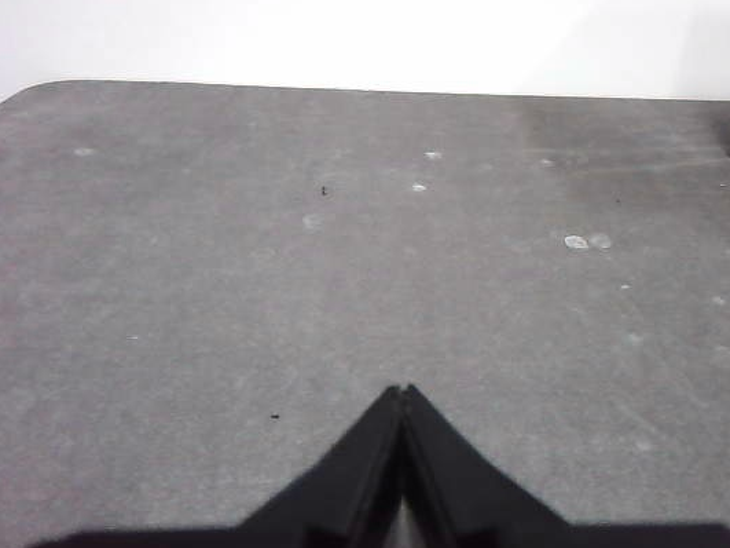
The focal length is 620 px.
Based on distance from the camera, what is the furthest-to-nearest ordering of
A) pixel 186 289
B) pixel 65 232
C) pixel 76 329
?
pixel 65 232 → pixel 186 289 → pixel 76 329

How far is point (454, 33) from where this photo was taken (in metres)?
0.673

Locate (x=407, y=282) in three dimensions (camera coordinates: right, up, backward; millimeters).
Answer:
(26, -5, -381)

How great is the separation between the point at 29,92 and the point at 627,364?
0.636 metres

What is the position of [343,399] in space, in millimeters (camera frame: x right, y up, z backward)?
(-10, -60, -296)

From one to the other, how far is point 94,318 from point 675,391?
30.5cm

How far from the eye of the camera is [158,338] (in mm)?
334

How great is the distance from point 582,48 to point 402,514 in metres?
0.668

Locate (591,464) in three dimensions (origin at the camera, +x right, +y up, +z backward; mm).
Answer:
(98, -82, -264)

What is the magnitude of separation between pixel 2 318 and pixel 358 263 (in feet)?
0.650

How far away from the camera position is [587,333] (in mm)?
340

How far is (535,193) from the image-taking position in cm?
49.0

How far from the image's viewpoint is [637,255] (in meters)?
0.411

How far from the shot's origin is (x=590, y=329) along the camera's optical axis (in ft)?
1.126

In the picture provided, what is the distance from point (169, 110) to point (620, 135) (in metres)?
0.443

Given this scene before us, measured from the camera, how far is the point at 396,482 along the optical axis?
0.110 meters

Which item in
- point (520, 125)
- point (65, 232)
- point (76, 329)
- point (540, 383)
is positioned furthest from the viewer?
point (520, 125)

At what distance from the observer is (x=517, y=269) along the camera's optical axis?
39.6cm

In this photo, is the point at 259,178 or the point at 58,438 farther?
the point at 259,178

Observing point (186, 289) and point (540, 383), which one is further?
point (186, 289)

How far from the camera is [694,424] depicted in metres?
0.284

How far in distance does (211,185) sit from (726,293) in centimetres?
36.9

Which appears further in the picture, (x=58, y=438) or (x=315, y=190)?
(x=315, y=190)
